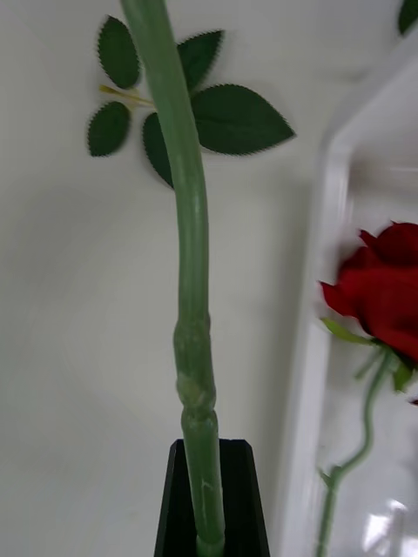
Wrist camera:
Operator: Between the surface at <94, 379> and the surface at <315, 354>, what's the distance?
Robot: 17.0 cm
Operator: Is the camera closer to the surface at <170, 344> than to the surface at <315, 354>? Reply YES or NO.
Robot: NO
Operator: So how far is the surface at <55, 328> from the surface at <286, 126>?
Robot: 23.0 cm
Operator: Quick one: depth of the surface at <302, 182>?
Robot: 23.1 cm
